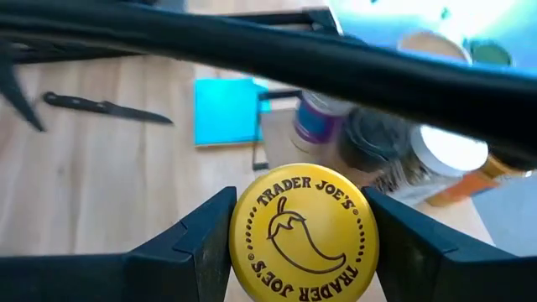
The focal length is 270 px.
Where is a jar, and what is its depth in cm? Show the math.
Location: (370, 143)
Edge pixels: (341, 128), (392, 160)
Apparent size = √((392 − 341)² + (160 − 128)²) = 60 px
Real size ≈ 3.8 cm
Depth = focal length × real size ÷ apparent size = 270 × 3.8 ÷ 60 = 17.1 cm
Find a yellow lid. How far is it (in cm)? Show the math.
Location: (304, 235)
Edge pixels: (230, 232), (377, 232)
Apparent size = 377 − 230 = 147 px
Real size ≈ 4.5 cm
Depth = focal length × real size ÷ apparent size = 270 × 4.5 ÷ 147 = 8.3 cm
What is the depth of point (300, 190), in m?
0.088
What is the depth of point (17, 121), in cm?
42.2
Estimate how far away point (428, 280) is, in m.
0.063
